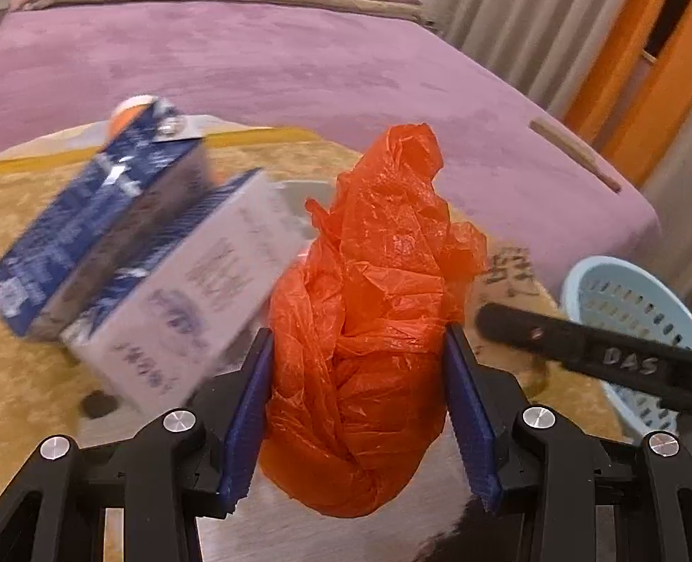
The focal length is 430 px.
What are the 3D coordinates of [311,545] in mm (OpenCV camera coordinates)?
(-17, 127, 178)

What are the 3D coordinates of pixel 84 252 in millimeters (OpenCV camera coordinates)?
(-113, -9, 163)

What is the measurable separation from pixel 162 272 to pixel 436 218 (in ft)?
0.39

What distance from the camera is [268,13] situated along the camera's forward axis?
123.7 centimetres

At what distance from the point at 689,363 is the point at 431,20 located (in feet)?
8.93

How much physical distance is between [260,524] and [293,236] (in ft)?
0.50

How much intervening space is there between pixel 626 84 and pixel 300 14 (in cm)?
144.5

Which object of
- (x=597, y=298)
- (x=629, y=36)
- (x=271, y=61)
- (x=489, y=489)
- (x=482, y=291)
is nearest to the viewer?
(x=489, y=489)

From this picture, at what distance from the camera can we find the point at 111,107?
2.138 ft

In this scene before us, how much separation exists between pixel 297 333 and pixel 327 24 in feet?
4.92

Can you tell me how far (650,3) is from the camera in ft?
3.94

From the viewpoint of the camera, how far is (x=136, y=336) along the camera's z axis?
16.6 centimetres

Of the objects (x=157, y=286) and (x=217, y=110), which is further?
(x=217, y=110)

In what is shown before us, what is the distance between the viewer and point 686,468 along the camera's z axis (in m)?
0.06

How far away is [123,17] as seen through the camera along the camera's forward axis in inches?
37.50

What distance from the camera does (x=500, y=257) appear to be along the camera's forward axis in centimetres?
23.2

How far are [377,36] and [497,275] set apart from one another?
1.44 m

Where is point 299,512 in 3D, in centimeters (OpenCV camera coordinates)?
(-2.3, 11.3, 18.8)

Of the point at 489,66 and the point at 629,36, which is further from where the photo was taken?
the point at 489,66

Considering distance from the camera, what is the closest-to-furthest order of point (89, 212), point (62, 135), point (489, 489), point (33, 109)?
1. point (489, 489)
2. point (89, 212)
3. point (62, 135)
4. point (33, 109)

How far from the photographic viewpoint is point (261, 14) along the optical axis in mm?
1213

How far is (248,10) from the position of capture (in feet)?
4.00

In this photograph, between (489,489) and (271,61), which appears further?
(271,61)
